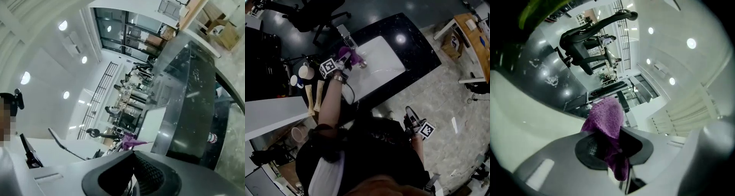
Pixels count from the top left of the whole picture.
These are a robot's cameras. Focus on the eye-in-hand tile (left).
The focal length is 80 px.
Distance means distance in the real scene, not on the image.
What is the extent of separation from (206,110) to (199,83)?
91 mm

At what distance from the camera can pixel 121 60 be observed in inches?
246.17

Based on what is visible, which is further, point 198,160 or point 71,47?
point 71,47

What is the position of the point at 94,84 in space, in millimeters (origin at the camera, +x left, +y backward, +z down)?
(2127, -6337, -1045)

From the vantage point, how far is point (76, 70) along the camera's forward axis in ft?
17.047

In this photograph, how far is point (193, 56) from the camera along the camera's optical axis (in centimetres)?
22.4

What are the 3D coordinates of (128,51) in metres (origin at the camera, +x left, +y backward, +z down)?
(-0.381, -5.475, -3.323)

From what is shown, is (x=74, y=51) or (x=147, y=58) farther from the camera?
(x=147, y=58)

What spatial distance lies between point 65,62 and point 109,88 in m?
3.376

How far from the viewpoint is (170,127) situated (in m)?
0.195

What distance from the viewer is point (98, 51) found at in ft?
19.825

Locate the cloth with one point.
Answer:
(131,143)

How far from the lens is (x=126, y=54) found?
584.5 cm

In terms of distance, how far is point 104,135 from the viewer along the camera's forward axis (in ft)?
3.594

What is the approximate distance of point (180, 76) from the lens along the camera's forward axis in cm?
25.6

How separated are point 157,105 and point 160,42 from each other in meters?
4.898

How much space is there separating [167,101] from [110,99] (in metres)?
5.997

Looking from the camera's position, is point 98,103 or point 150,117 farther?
point 98,103
